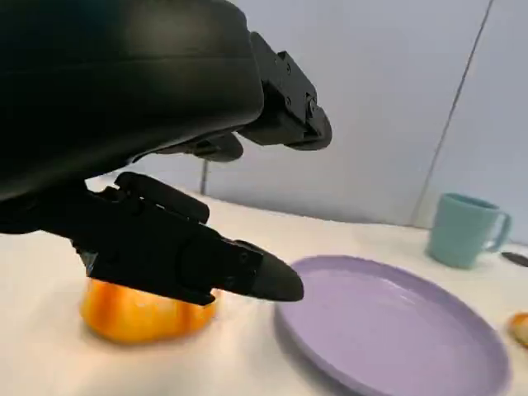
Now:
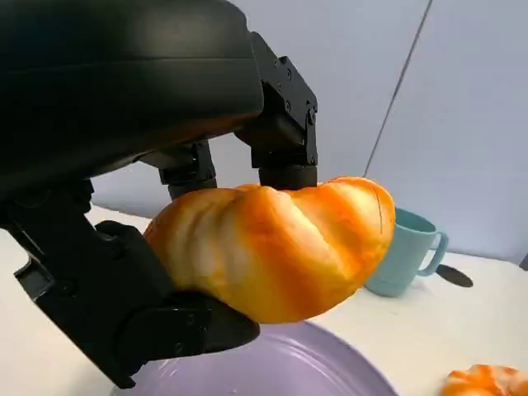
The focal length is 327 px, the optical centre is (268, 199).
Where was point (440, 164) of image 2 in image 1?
[501, 160]
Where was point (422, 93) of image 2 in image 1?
[482, 98]
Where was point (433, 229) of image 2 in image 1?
[496, 208]
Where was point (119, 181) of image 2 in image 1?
[232, 176]
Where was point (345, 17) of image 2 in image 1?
[413, 42]
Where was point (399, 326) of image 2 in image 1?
[470, 285]
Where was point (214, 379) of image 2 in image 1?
[334, 295]
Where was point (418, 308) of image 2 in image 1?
[486, 276]
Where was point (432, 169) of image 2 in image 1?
[494, 164]
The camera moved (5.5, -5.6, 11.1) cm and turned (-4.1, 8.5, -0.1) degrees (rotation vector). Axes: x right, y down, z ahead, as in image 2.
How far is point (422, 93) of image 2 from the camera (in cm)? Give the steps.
Match in image 1: (482, 98)
Lens distortion: small
With the camera's turn undone = (482, 98) rotated by (4.1, -8.5, 0.1) degrees = (423, 81)
Parallax in y = 81 − 93 = -12 px
Pixels from centre = 81 − 199 = -118 px
Depth = (focal length × move down − pixels from centre × move ahead) ÷ parallax = (327 × (-5.6) − (-118) × 11.1) ÷ (-12) = (-1831.2 − (-1309.8)) ÷ (-12) = -521.4 ÷ (-12) = 43.4 cm
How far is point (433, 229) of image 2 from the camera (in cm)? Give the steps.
Match in image 1: (496, 208)
Lens distortion: small
With the camera's turn undone = (496, 208) rotated by (4.1, -8.5, 0.1) degrees = (430, 185)
Parallax in y = 185 − 229 = -44 px
Pixels from centre = 185 − 199 = -14 px
Depth = (focal length × move down − pixels from centre × move ahead) ÷ parallax = (327 × (-5.6) − (-14) × 11.1) ÷ (-44) = (-1831.2 − (-155.4)) ÷ (-44) = -1675.8 ÷ (-44) = 38.1 cm
